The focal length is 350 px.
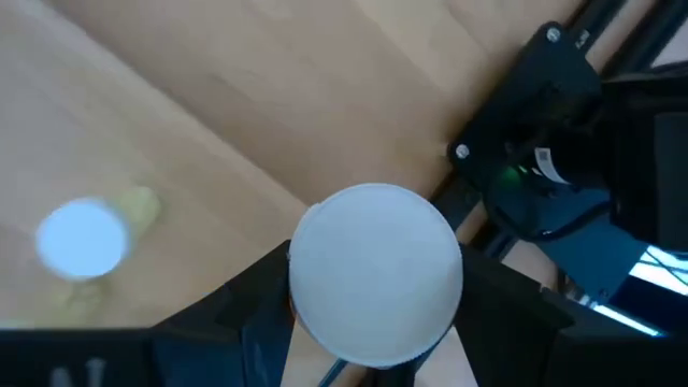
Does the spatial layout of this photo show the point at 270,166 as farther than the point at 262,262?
Yes

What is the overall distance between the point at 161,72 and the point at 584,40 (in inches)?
11.57

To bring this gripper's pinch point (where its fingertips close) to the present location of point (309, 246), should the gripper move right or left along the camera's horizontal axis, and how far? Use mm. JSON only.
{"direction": "left", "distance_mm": 19}

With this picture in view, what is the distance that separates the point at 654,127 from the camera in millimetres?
147

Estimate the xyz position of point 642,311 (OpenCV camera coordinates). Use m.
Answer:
(0.262, 0.104, 0.304)

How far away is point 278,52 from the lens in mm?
225

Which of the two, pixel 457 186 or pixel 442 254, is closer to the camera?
pixel 442 254

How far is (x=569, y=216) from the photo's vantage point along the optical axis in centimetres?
27.5

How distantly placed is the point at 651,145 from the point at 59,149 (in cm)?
27.2

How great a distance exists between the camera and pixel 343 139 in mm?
248

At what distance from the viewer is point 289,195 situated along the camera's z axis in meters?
0.200

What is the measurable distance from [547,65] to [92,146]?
28.7 cm

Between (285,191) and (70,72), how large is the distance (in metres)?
0.117

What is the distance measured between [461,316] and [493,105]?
189 mm

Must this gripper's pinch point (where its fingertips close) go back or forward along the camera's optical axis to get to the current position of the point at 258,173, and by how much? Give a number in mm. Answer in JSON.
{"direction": "forward", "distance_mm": 84}

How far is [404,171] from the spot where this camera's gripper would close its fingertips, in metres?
0.163

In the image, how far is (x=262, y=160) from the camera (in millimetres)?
238

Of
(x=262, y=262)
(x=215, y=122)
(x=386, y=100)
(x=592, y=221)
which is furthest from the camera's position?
(x=592, y=221)

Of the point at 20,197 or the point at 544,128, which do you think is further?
the point at 544,128

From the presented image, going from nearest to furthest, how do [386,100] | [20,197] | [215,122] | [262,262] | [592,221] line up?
[262,262] → [20,197] → [215,122] → [386,100] → [592,221]

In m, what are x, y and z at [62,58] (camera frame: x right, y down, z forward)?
(-0.131, -0.062, 0.161)

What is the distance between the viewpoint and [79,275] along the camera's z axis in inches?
4.81

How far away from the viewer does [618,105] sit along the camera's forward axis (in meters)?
0.180

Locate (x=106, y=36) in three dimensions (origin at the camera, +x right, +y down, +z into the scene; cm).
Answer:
(-13.7, -9.0, 20.0)

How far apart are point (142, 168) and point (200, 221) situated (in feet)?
0.131

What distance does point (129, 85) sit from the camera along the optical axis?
0.170 metres

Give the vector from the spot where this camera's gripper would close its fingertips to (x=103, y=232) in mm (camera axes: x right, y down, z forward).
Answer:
(-95, -4, 13)
